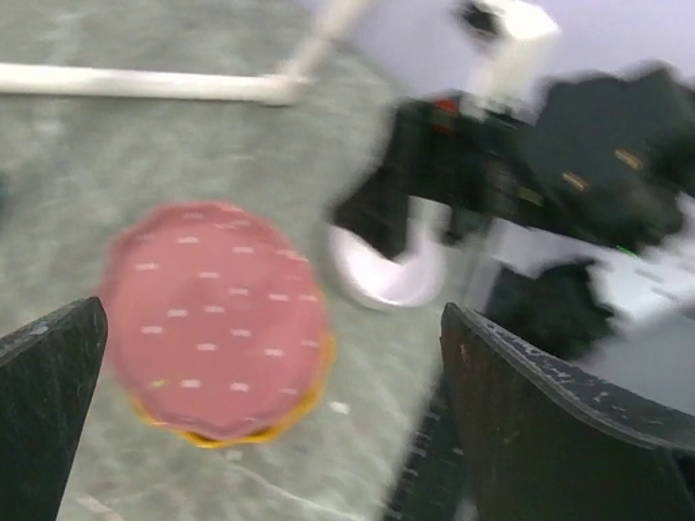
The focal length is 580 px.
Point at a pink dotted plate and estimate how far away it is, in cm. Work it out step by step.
Pixel: (211, 293)
Endpoints: (200, 202), (229, 438)
Apparent size = sqrt((229 - 200)^2 + (438 - 202)^2) = 238 px
True size: about 19.4 cm
Depth = focal length * true size / apparent size = 580 * 19.4 / 238 = 47.3 cm
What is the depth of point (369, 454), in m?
0.511
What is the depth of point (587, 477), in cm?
7.6
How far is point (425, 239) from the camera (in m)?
0.591
